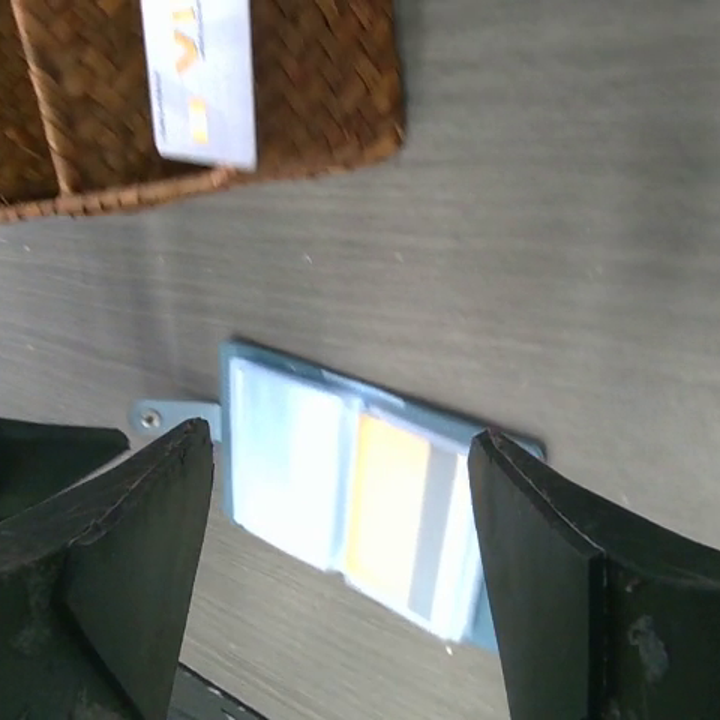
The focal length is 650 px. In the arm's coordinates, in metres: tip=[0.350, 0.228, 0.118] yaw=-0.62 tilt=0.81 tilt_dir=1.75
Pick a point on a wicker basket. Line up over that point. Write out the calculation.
Wicker basket: pixel (60, 68)
Spot straight below the gripper: (524, 330)
Gap right in the image ≈ -0.141 m
Gap up in the image ≈ 0.086 m
Image right, in the arm's axes = (cos(yaw), sin(yaw)) = (cos(-0.62), sin(-0.62)) = (0.814, -0.581)
Image up, in the arm's axes = (-sin(yaw), cos(yaw)) = (0.581, 0.814)
Move = gap right * image right + gap up * image up = -0.141 * (0.814, -0.581) + 0.086 * (0.581, 0.814) = (-0.065, 0.152) m
Goal = tip + move = (0.350, 0.228) + (-0.065, 0.152) = (0.285, 0.380) m
Length of the move = sqrt((-0.065)^2 + 0.152^2) = 0.165 m
Lined up before the move (within 0.02 m)? 0.165 >= 0.02, so no
